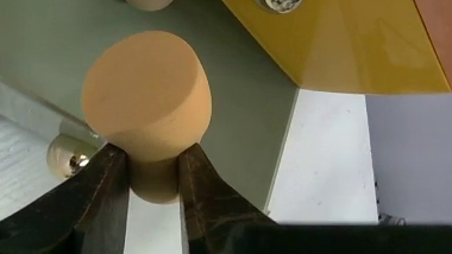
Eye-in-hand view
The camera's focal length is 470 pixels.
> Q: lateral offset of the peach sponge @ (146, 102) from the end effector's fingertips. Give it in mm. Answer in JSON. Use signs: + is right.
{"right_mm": -1}
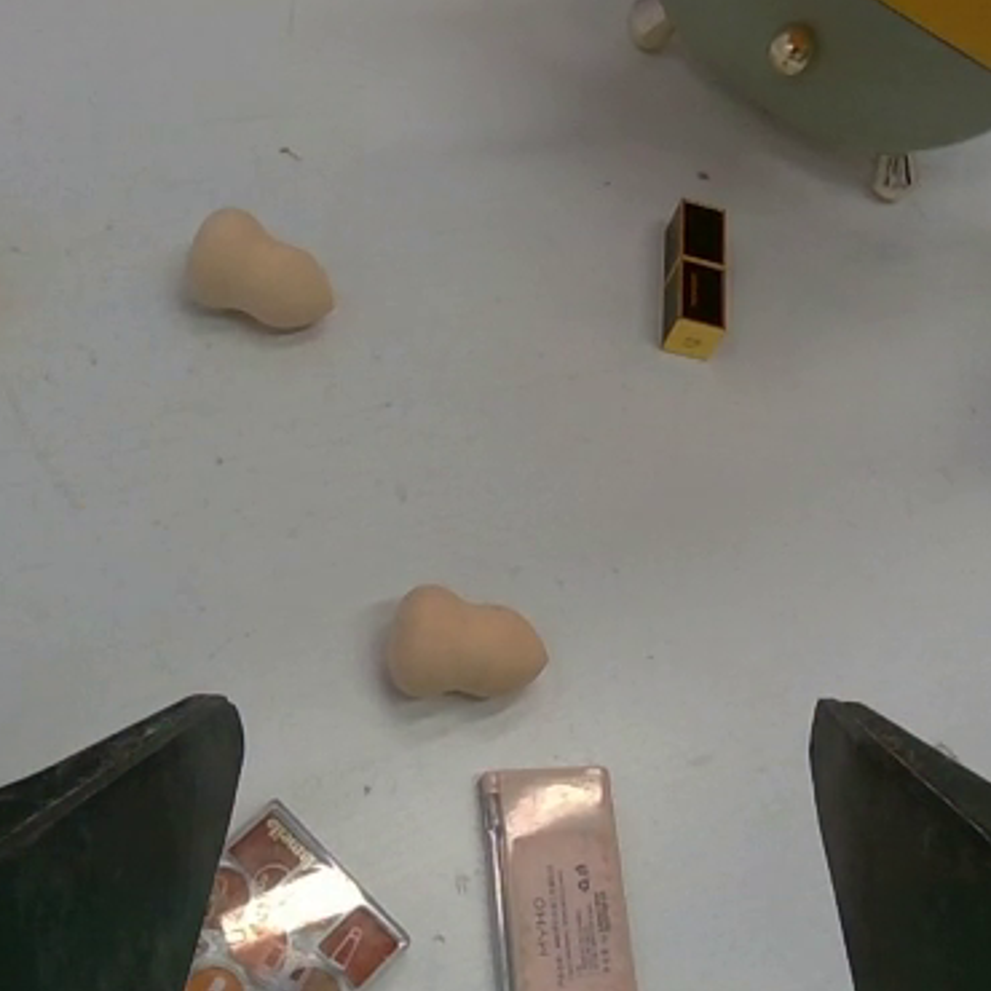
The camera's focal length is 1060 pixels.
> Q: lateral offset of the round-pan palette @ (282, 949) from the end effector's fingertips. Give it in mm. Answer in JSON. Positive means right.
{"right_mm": -82}
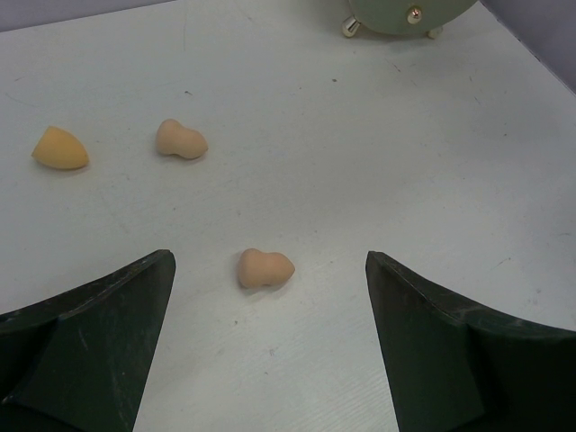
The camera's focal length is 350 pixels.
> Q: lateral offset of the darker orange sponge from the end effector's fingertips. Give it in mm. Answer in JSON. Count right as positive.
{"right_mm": -220}
